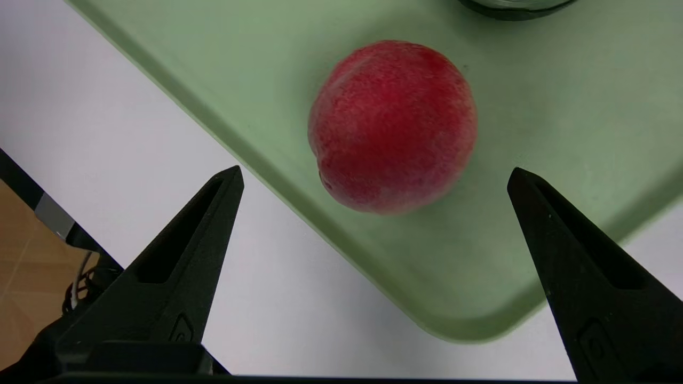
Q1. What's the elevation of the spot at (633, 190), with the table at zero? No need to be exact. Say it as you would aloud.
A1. zero millimetres

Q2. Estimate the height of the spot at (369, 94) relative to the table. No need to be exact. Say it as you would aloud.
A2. seventy millimetres

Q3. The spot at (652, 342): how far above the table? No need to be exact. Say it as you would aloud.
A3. one hundred twenty-four millimetres

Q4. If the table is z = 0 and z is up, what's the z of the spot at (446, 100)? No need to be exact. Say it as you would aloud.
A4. fifty-nine millimetres

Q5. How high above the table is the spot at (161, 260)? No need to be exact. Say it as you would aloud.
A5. one hundred twenty-nine millimetres

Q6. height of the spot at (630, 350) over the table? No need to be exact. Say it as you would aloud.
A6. one hundred twenty-two millimetres

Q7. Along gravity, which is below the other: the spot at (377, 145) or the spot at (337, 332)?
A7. the spot at (337, 332)

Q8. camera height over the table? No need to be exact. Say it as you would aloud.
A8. one hundred ninety-one millimetres

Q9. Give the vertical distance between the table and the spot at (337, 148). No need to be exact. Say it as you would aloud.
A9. seventy-three millimetres

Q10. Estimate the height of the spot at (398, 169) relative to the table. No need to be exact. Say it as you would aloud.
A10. sixty-nine millimetres

